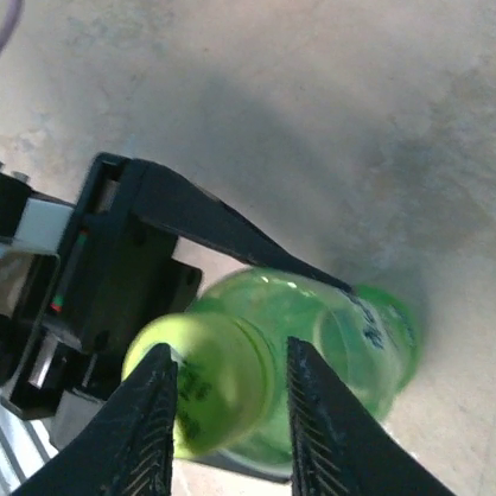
Prompt: what's the in-plane offset to the green bottle at <227, 342> from the tool tip's line
Use meters.
Response: left by 0.001, up by 0.004

